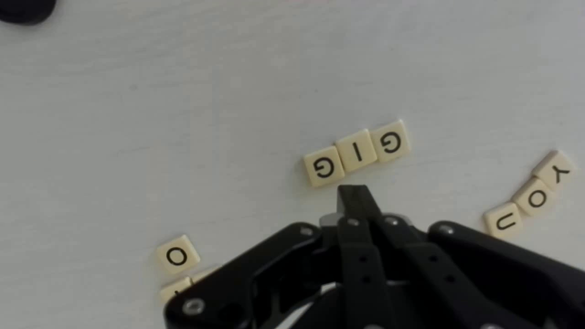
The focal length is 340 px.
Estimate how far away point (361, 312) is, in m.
0.075
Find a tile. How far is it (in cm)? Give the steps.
Location: (354, 145)
Edges: (350, 135), (362, 167)
Span in the image = sqrt((362 - 350)^2 + (167 - 135)^2) = 34 px
Real span ≈ 1.9 cm
Depth = focal length * real span / span in the image = 340 * 1.9 / 34 = 19.0 cm
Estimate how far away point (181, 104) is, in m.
0.166
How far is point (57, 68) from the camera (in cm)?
15.6
